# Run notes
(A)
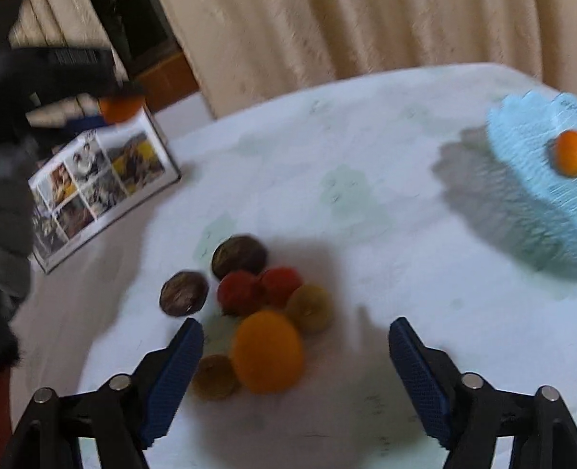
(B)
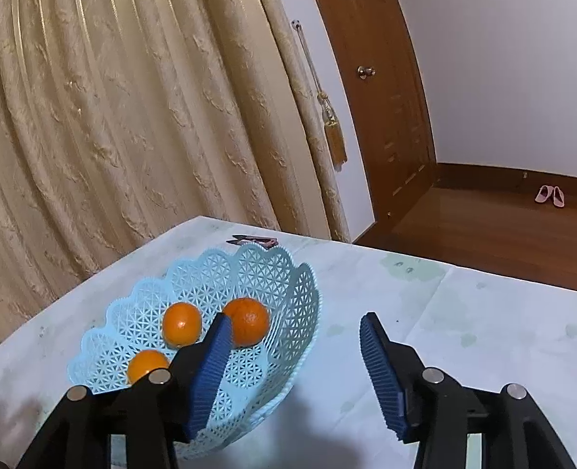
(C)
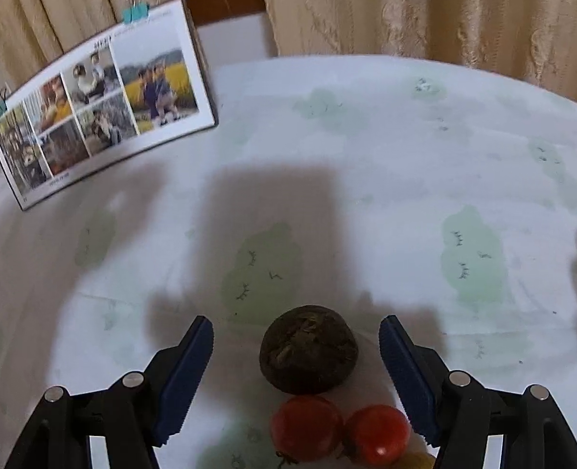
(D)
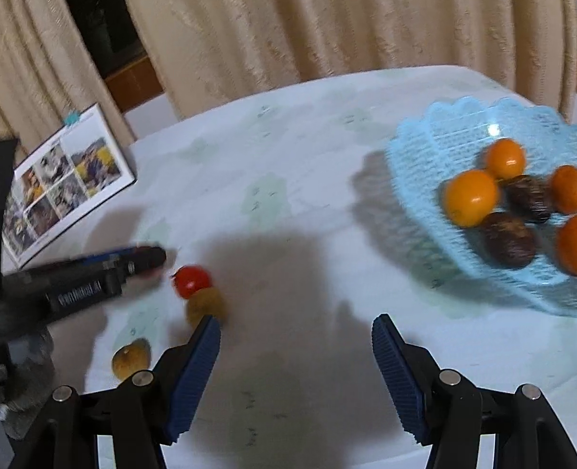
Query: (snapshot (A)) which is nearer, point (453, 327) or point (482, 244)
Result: It looks like point (453, 327) is nearer.
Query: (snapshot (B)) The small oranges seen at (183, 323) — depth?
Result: Maybe 23.6 cm.
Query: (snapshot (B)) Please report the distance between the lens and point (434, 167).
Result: It's 209.5 cm away.
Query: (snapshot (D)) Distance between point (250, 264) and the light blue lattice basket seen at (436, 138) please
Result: Close to 17.6 cm.
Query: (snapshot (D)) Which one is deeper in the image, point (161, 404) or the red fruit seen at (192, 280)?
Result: I think the red fruit seen at (192, 280).
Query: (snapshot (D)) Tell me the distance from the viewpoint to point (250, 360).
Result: About 16.0 cm.
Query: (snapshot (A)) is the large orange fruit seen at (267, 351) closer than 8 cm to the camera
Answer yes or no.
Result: No
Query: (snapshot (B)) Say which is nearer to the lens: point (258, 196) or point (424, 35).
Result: I'd say point (258, 196).
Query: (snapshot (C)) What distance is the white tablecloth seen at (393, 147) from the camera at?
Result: The depth is 21.2 cm.
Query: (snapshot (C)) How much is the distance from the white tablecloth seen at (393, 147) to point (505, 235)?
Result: That's roughly 10.7 cm.
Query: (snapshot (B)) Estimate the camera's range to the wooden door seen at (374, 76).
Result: Roughly 142.6 cm.
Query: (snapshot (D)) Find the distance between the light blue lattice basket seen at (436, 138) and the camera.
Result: Looks like 20.5 cm.
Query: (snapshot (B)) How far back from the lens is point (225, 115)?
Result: The depth is 77.0 cm.
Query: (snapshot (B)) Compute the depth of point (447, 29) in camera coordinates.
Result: Looks like 147.5 cm.
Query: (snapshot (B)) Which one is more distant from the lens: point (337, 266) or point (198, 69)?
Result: Probably point (198, 69).
